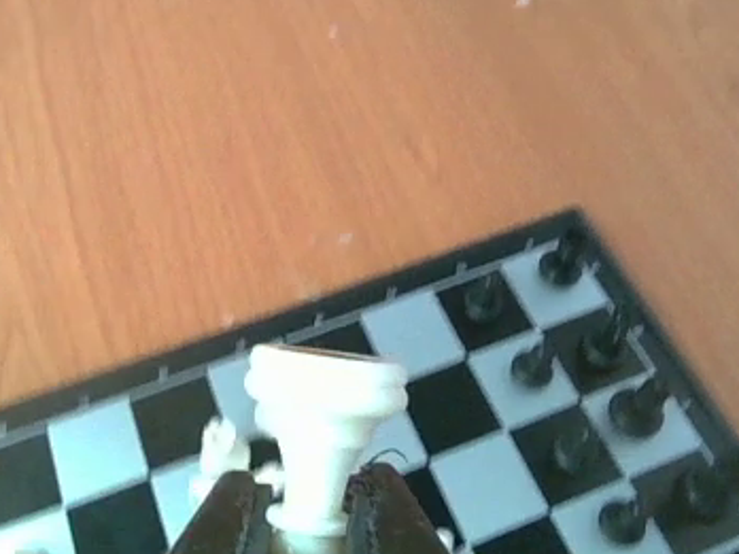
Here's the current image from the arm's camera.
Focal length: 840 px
I need to know which is nearer the camera, the point at (325,81) or the point at (325,535). Tell me briefly.
Answer: The point at (325,535) is in front.
I need to know which is nearer the camera, the point at (370,535) or the point at (461,423). Tell me briefly.
Answer: The point at (370,535) is in front.
Estimate depth: the point at (336,153). In cm, please. Tell me briefly.
Answer: Roughly 39.6 cm from the viewpoint.
the depth at the point at (117,304)? In cm, please. Tell me briefly.
Answer: Roughly 35.1 cm from the viewpoint.
